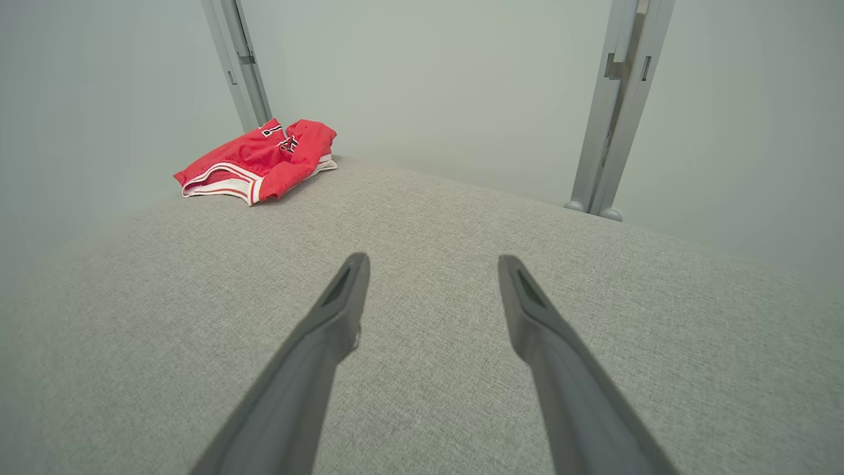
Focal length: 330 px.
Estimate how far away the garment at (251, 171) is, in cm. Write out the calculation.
Real span ≈ 21.2 cm
Edges: (205, 195), (332, 129)
Span in the image = √((332 − 205)² + (195 − 129)²) = 143 px
Distance = focal length × real span / span in the image = 330 × 21.2 / 143 = 48.9 cm
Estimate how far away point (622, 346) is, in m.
0.209
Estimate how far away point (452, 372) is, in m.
0.202
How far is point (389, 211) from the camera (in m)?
0.373
